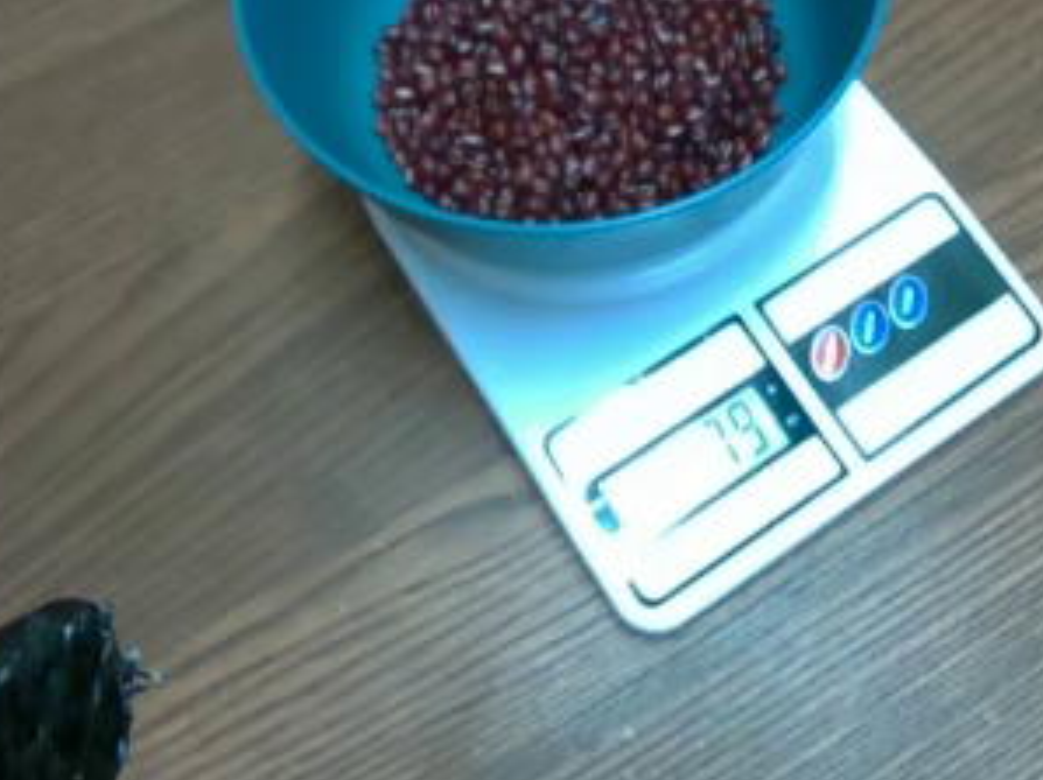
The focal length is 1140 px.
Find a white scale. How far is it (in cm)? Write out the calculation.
Location: (719, 386)
Edge pixels: (505, 428), (929, 163)
Span in the image = √((929 - 505)² + (428 - 163)²) = 500 px
Real span ≈ 15.2 cm
Distance from the camera = focal length · real span / span in the image = 1140 · 15.2 / 500 = 34.7 cm
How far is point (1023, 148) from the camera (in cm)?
38.1
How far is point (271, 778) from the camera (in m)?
0.30
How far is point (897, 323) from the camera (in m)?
0.34
